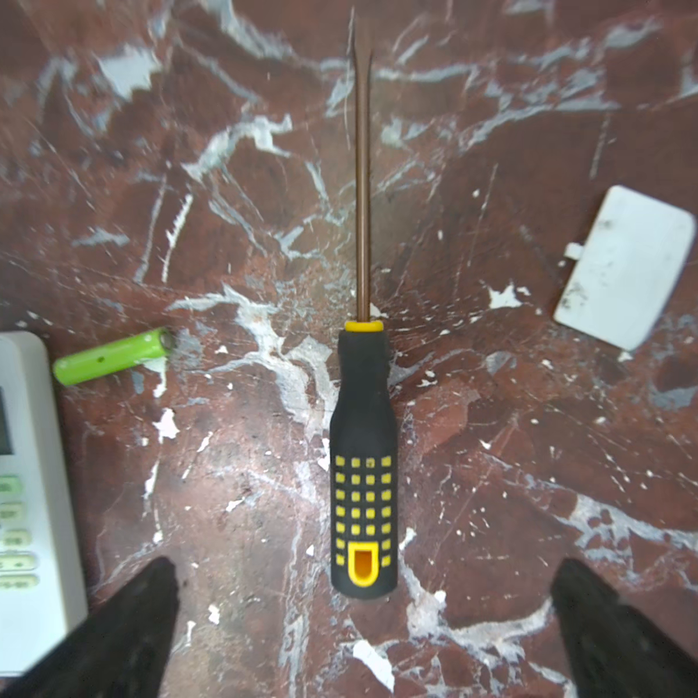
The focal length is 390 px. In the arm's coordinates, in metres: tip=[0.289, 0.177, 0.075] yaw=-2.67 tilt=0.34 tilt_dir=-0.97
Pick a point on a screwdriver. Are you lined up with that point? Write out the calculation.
Screwdriver: at (364, 423)
Where the gripper would land: (361, 490)
Offset right in the picture ~ 0.001 m
Offset up in the picture ~ 0.021 m
Picture right, in the arm's axes = (cos(yaw), sin(yaw)) = (cos(-2.67), sin(-2.67)) = (-0.891, -0.454)
Picture up, in the arm's axes = (-sin(yaw), cos(yaw)) = (0.454, -0.891)
Move = offset right * picture right + offset up * picture up = 0.001 * (-0.891, -0.454) + 0.021 * (0.454, -0.891) = (0.009, -0.019) m
New position = tip + move = (0.289, 0.177) + (0.009, -0.019) = (0.298, 0.158) m
Distance to move = sqrt(0.009**2 + (-0.019)**2) = 0.021 m
Lined up (within 0.02 m)? 0.021 >= 0.02, so no
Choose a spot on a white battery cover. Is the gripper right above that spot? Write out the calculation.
White battery cover: at (624, 266)
Where the gripper would land: (361, 490)
Offset right in the picture ~ 0.094 m
Offset up in the picture ~ 0.072 m
Picture right, in the arm's axes = (cos(yaw), sin(yaw)) = (cos(-2.67), sin(-2.67)) = (-0.891, -0.454)
Picture up, in the arm's axes = (-sin(yaw), cos(yaw)) = (0.454, -0.891)
Move = offset right * picture right + offset up * picture up = 0.094 * (-0.891, -0.454) + 0.072 * (0.454, -0.891) = (-0.051, -0.107) m
New position = tip + move = (0.289, 0.177) + (-0.051, -0.107) = (0.238, 0.070) m
Distance to move = sqrt((-0.051)**2 + (-0.107)**2) = 0.119 m
Lined up (within 0.02 m)? 0.119 >= 0.02, so no
